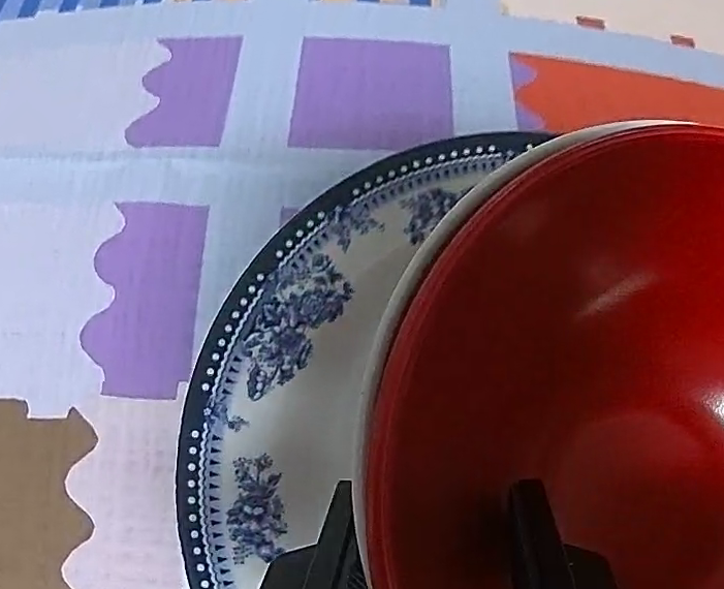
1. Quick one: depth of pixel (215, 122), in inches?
8.7
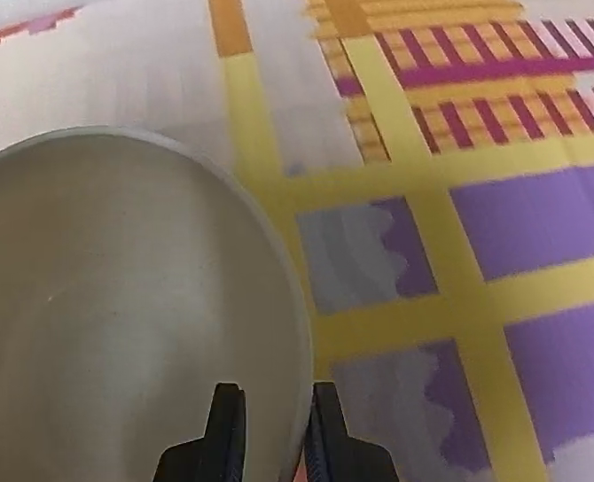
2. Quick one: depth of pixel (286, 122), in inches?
12.3
